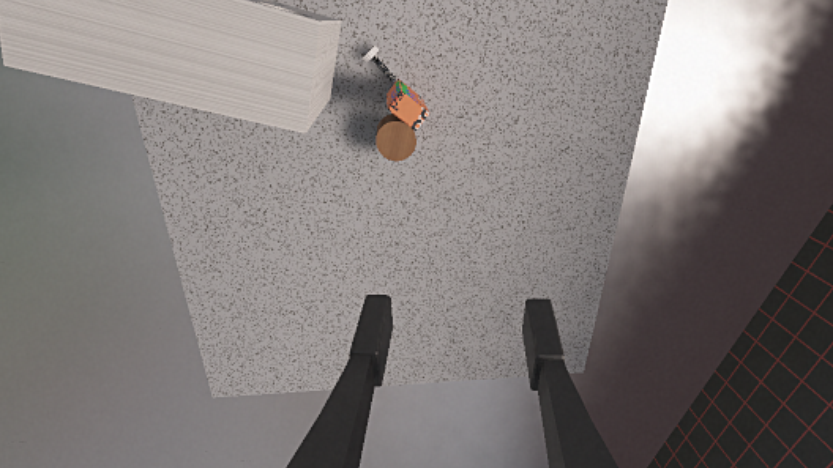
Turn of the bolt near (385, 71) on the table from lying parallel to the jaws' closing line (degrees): 47°
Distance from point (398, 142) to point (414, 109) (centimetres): 4 centimeters
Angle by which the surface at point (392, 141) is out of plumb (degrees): 90°
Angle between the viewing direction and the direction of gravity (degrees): 26°
